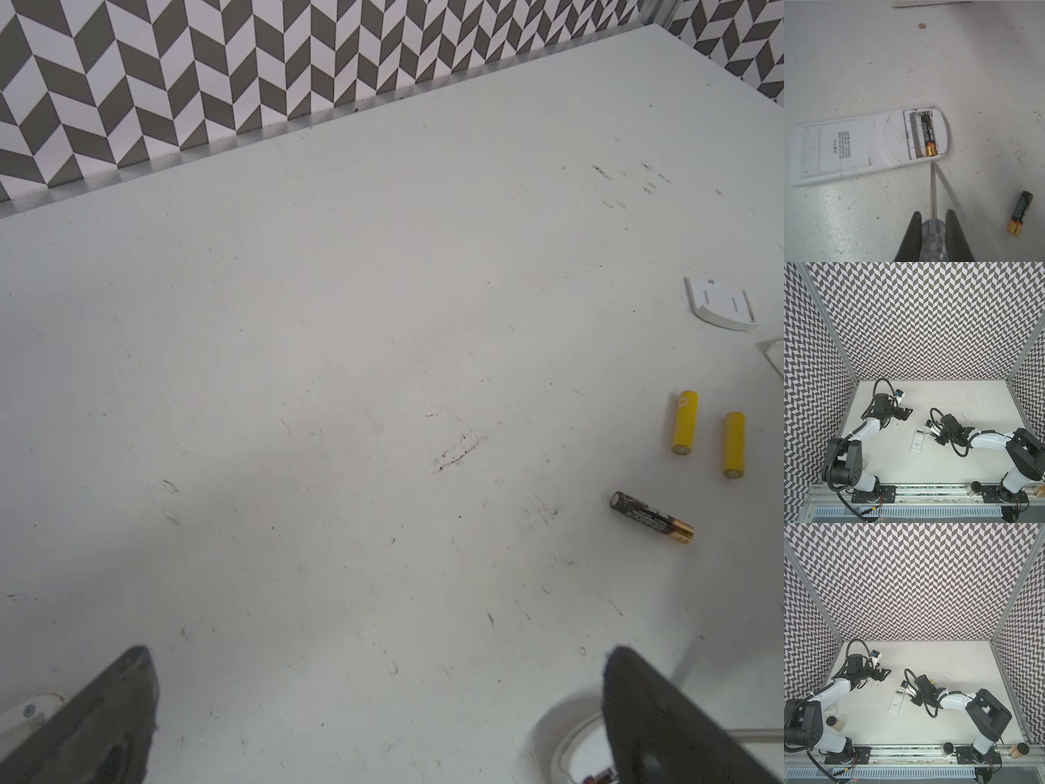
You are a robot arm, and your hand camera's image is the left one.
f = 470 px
* **the yellow battery @ (684, 422) distance from fingertips:** 11.3 inches
